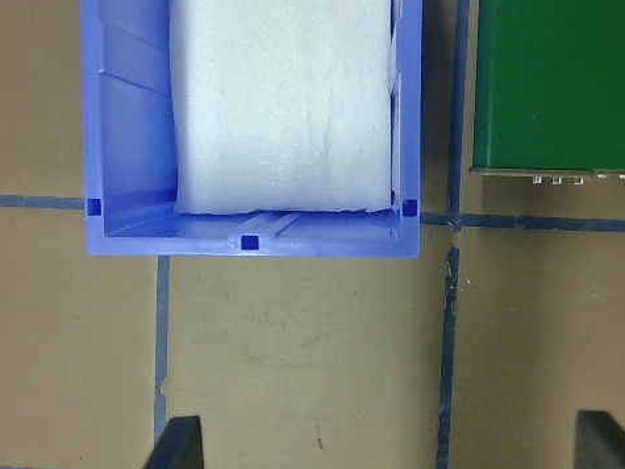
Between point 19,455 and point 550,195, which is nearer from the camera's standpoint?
point 550,195

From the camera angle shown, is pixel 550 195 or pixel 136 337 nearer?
pixel 550 195

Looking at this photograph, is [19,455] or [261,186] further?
[19,455]

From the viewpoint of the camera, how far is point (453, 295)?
0.496 metres

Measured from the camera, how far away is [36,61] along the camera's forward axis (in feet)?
1.660

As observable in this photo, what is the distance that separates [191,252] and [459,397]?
0.268 meters

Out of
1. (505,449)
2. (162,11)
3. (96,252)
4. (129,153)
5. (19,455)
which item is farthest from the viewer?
(19,455)

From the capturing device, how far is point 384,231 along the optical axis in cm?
40.4

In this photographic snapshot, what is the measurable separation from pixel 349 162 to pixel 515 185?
13.7cm

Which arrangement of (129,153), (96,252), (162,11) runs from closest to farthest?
(96,252) < (129,153) < (162,11)

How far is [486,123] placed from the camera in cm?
40.7

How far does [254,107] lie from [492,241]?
0.711ft

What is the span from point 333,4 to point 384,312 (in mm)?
246

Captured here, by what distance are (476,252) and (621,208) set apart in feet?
0.389

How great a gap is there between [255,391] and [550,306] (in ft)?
0.830

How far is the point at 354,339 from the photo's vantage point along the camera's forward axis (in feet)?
1.665

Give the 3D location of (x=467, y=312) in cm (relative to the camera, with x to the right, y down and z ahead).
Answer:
(12.7, 6.4, 49.6)

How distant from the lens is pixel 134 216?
0.412 metres

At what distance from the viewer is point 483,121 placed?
40.9 centimetres

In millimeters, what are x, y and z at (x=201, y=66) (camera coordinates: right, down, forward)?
(-83, -127, 459)

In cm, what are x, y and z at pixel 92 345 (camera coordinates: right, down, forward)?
(-18.6, 9.4, 53.0)

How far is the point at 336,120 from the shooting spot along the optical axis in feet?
1.493

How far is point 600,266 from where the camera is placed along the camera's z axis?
1.581 feet
